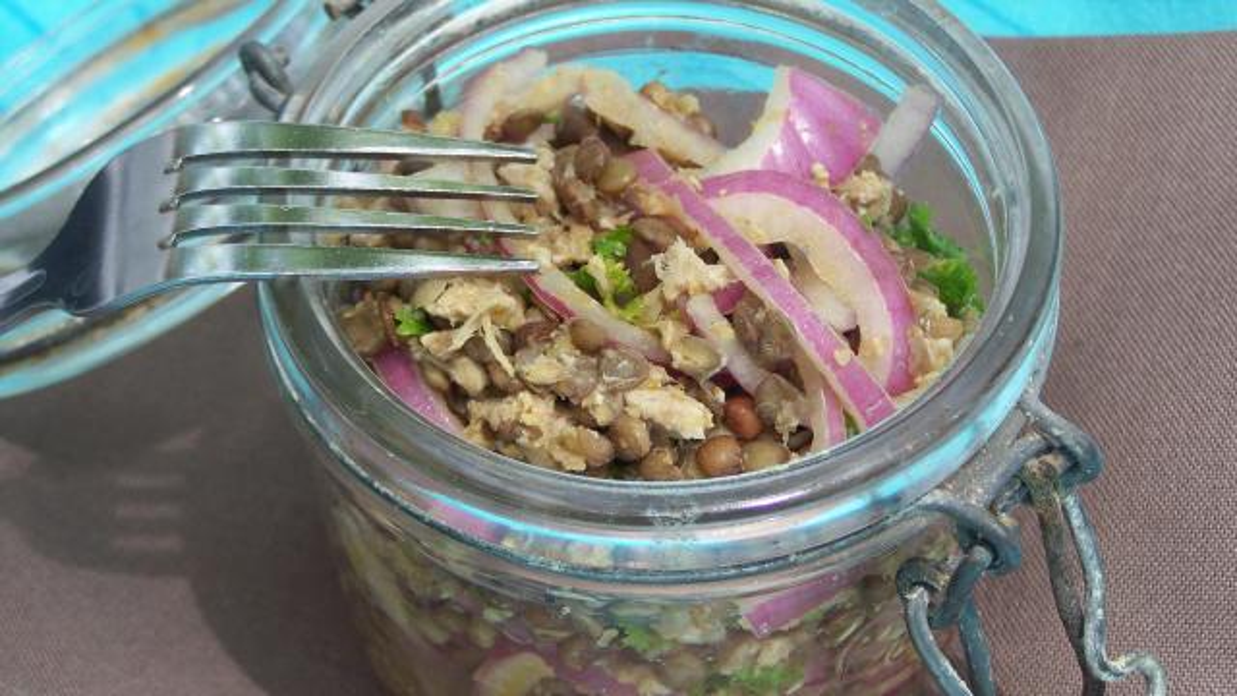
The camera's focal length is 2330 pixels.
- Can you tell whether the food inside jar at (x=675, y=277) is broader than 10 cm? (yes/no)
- No.
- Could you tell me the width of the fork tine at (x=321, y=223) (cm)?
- 0.3 cm.
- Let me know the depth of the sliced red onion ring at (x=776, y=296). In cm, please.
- 28.3 cm.
